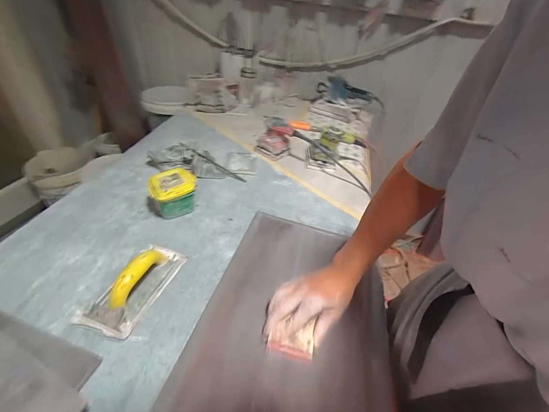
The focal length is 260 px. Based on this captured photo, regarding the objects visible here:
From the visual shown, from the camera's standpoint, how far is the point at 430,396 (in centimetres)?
38.8

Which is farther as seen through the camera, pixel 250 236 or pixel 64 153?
pixel 64 153

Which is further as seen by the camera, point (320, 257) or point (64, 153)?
point (64, 153)

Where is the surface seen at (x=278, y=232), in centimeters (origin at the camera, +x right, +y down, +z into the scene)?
(0.9, 6.7, 66.4)

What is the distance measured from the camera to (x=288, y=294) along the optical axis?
1.492ft

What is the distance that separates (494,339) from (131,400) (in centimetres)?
48.9

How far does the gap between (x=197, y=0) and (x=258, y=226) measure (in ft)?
4.439

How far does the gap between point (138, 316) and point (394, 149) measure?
1414 millimetres

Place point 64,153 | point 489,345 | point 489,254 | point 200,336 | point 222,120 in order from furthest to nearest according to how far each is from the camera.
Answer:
point 64,153
point 222,120
point 200,336
point 489,345
point 489,254

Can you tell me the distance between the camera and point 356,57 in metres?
1.260

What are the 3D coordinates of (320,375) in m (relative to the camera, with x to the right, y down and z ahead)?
(0.074, 0.268, 0.418)

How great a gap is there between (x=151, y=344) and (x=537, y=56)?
59.4 cm

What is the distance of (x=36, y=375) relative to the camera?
0.364 m

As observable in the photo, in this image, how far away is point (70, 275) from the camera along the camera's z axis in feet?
1.736

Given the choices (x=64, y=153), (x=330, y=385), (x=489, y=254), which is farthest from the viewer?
(x=64, y=153)

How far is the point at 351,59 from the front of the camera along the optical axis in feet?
4.260

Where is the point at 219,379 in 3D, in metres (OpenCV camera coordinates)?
(-0.084, 0.266, 0.405)

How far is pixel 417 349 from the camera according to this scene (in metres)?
0.421

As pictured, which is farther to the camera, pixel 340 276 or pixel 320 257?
pixel 320 257

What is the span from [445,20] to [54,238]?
1.592 m

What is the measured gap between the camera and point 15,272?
0.510m

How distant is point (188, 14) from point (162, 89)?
43.0cm

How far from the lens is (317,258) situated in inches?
23.74
